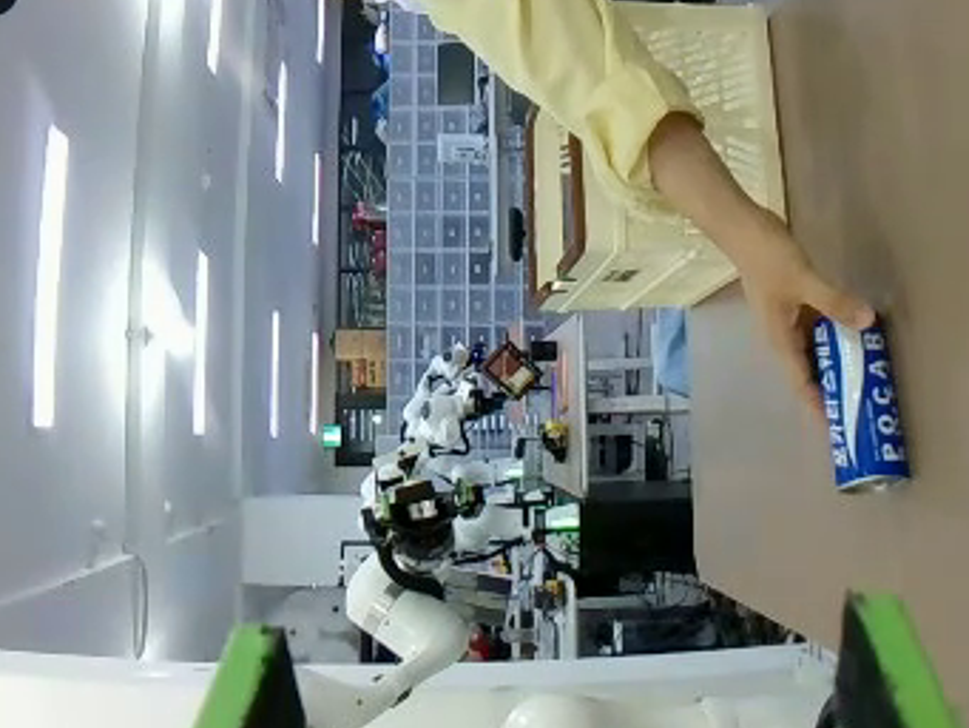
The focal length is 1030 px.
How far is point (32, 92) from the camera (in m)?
2.653
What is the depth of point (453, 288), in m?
4.904
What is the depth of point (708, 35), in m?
0.913
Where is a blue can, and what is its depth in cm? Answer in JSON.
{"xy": [851, 354], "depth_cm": 68.8}
